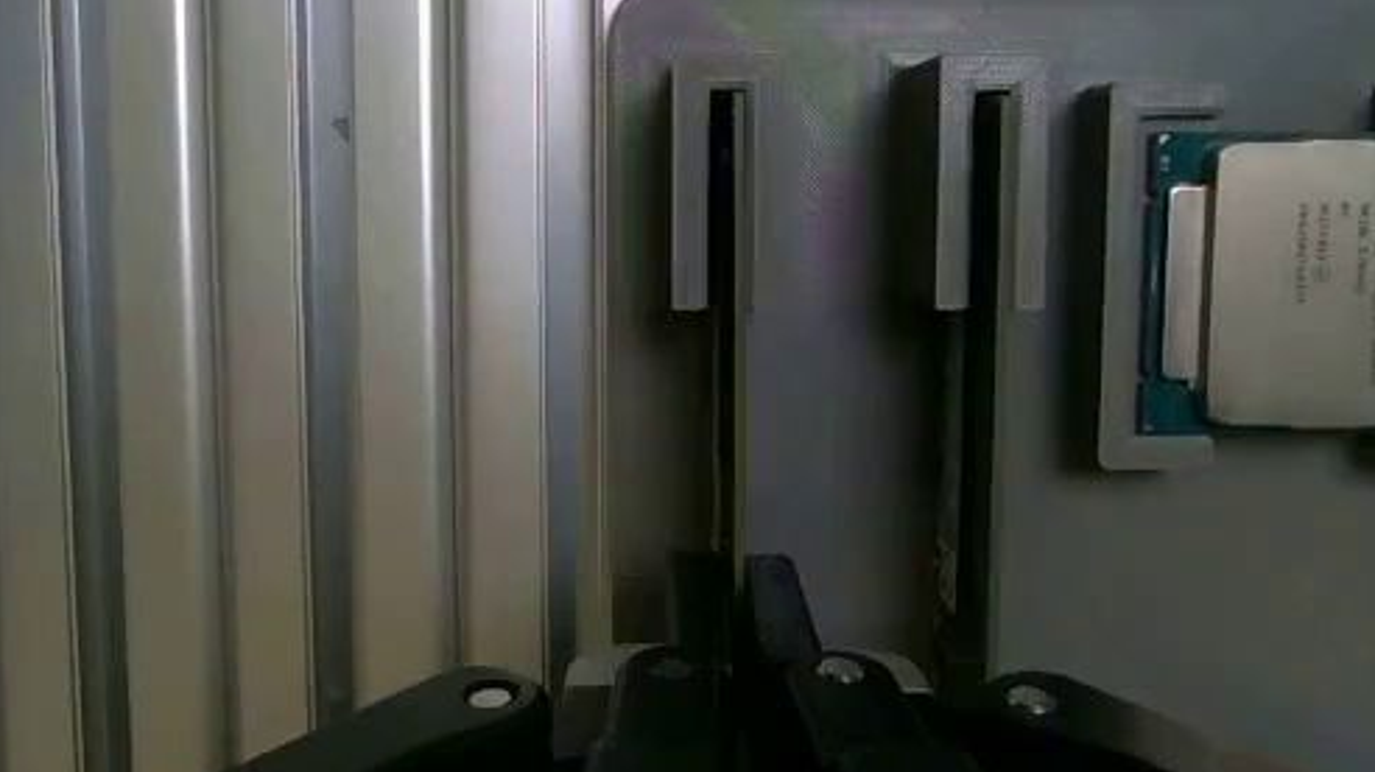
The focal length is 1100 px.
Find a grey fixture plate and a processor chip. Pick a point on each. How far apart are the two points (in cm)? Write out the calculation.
Grey fixture plate: pixel (1317, 597), depth ≈ 17.7 cm
Processor chip: pixel (1342, 233), depth ≈ 15.8 cm
Offset in the image plane ≈ 5.9 cm
Depth offset = 17.7 − 15.8 = 1.9 cm
Straight-line distance = √(offset in the image plane² + depth offset²) = √(5.9² + 1.9²) = 6.2 cm
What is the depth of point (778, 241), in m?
0.173
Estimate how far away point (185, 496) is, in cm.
18.4
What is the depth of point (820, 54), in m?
0.171
